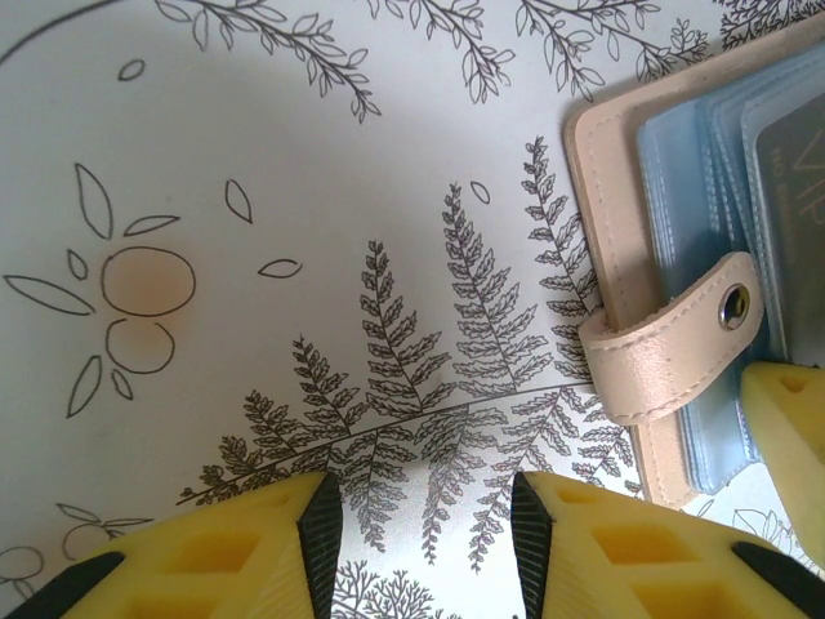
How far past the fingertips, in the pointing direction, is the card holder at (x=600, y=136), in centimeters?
3.7
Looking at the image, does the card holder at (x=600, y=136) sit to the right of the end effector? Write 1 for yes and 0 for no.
1
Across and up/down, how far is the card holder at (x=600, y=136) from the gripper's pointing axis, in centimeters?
right by 3.5 / up by 5.9
